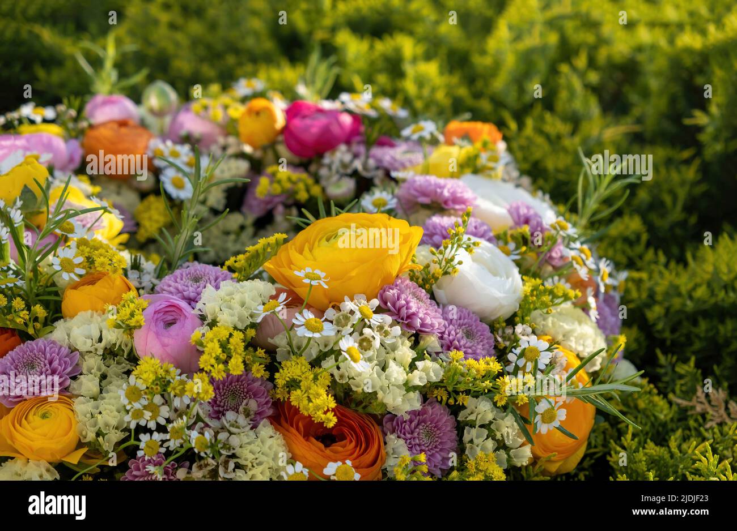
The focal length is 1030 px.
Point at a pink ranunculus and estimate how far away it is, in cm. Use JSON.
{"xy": [169, 332], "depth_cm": 45.5}
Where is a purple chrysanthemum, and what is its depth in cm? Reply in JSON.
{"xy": [435, 193], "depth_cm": 57.1}
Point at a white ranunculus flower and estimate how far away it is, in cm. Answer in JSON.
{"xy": [483, 283], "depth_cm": 49.5}
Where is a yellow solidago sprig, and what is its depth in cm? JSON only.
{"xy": [446, 255], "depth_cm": 50.0}
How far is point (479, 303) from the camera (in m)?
0.497
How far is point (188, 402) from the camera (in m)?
0.446
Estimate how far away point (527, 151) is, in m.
0.762
